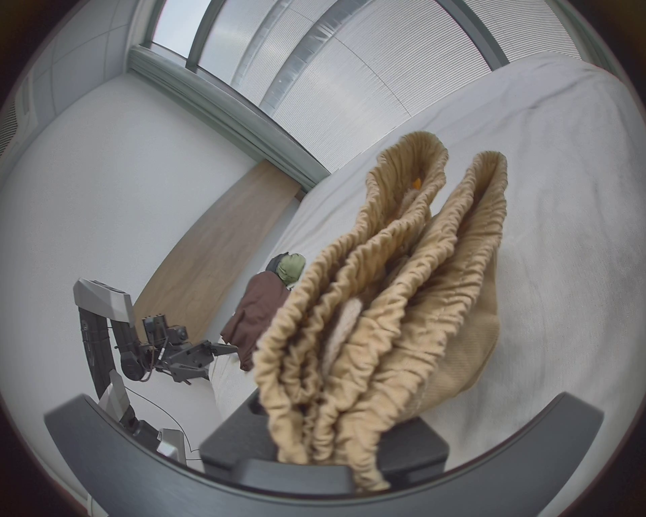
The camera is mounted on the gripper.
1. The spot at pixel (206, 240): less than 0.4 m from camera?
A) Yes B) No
B
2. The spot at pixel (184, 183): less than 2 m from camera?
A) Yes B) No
A
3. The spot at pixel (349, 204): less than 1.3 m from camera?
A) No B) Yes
B
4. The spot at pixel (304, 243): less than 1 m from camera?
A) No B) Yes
B
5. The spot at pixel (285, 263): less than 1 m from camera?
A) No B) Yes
B
